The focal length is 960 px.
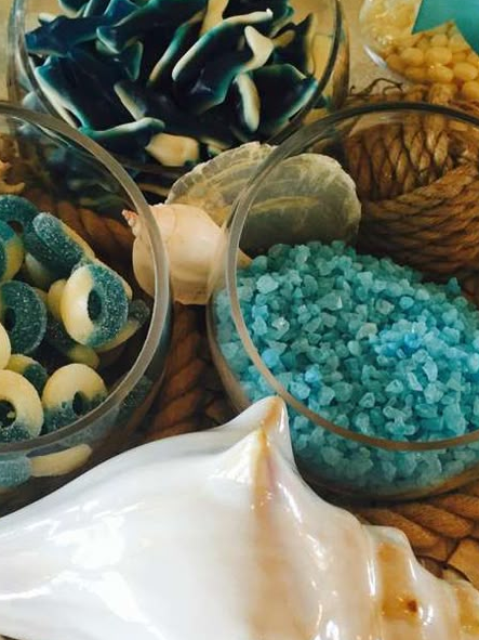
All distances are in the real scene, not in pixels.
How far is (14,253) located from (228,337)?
101 mm

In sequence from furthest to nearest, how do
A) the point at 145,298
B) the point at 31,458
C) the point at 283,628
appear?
the point at 145,298 > the point at 31,458 > the point at 283,628

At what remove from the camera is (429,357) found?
1.36ft

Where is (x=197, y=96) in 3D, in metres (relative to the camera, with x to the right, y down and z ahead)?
(-0.02, -0.12, 0.50)

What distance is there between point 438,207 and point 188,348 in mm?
142

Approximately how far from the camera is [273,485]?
0.32 meters

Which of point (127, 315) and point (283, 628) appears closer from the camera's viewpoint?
point (283, 628)

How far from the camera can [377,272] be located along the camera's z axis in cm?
46

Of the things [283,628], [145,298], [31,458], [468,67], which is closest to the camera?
[283,628]

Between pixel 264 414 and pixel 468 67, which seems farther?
pixel 468 67

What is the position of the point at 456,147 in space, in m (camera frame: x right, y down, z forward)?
(0.11, -0.09, 0.49)

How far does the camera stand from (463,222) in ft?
1.59

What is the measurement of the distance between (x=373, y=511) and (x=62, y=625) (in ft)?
0.50

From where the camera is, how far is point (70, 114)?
19.8 inches

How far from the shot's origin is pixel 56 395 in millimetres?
385

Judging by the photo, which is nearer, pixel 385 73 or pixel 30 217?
pixel 30 217

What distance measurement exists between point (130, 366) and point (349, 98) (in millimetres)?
309

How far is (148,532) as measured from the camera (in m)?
0.32

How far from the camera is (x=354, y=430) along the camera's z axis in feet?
1.31

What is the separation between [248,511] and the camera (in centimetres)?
31

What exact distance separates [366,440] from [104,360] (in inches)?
5.0

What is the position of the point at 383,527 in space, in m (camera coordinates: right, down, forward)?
(0.06, 0.08, 0.37)

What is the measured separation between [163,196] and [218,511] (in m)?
0.24
